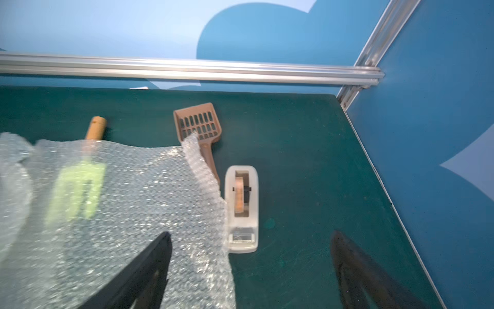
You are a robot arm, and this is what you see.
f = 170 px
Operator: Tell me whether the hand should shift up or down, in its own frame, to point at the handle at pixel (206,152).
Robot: Down
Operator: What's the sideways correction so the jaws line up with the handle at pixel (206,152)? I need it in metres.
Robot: Left by 0.082m
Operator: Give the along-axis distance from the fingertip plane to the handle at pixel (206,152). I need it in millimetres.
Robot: 244mm
